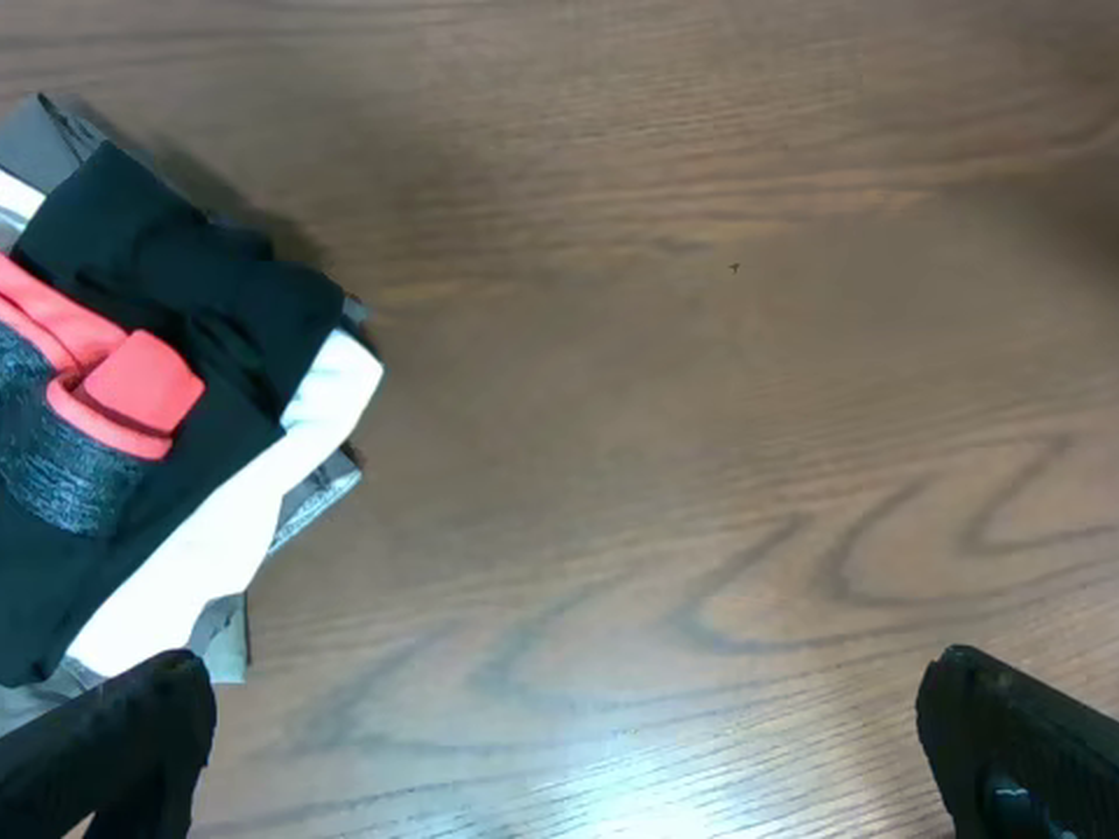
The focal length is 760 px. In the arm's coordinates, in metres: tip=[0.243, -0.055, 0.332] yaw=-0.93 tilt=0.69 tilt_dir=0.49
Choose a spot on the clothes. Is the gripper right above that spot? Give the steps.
Clothes: at (75, 443)
Spot straight below the gripper: (489, 610)
Offset right in the image ~ -0.169 m
Offset up in the image ~ 0.066 m
Image right, in the arm's axes = (cos(yaw), sin(yaw)) = (cos(-0.93), sin(-0.93)) = (0.598, -0.802)
Image up, in the arm's axes = (-sin(yaw), cos(yaw)) = (0.802, 0.598)
Move = offset right * image right + offset up * image up = -0.169 * (0.598, -0.802) + 0.066 * (0.802, 0.598) = (-0.048, 0.175) m
New position = tip + move = (0.243, -0.055) + (-0.048, 0.175) = (0.195, 0.120) m
Length of the move = sqrt((-0.048)**2 + 0.175**2) = 0.181 m
Lined up (within 0.02 m)? 0.181 >= 0.02, so no
